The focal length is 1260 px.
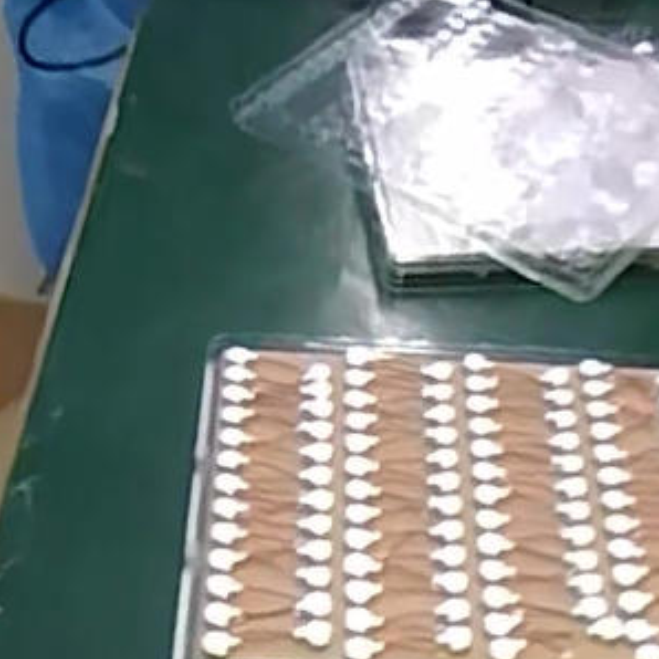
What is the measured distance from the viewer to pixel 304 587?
455mm

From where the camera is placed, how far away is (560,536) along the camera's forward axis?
480 millimetres

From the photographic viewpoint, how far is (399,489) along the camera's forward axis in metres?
0.492

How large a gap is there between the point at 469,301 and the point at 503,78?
134 millimetres

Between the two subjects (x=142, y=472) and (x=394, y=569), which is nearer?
(x=394, y=569)

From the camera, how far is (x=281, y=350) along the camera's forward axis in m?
0.545

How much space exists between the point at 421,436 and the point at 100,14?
836mm

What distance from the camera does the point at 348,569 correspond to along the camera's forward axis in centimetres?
46.3

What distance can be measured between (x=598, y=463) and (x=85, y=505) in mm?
208

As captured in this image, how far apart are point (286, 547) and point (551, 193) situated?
246 mm

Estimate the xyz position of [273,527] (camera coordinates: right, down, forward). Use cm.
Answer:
(-2.1, 7.5, 47.4)

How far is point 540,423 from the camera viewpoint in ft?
1.719

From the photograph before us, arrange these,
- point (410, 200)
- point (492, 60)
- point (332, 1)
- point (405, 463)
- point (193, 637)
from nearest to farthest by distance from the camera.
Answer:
point (193, 637)
point (405, 463)
point (410, 200)
point (492, 60)
point (332, 1)

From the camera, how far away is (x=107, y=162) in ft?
2.202

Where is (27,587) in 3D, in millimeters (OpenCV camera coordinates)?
(-115, 98, 475)

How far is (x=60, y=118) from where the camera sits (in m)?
1.258

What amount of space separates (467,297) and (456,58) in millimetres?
144

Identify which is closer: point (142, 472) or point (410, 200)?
point (142, 472)

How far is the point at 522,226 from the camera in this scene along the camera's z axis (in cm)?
58.4

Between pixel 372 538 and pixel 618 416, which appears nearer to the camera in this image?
pixel 372 538

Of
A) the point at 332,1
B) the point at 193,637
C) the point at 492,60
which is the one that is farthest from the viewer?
the point at 332,1

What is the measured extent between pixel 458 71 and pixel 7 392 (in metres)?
0.717

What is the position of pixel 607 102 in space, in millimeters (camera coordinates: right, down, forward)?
(145, -117, 669)
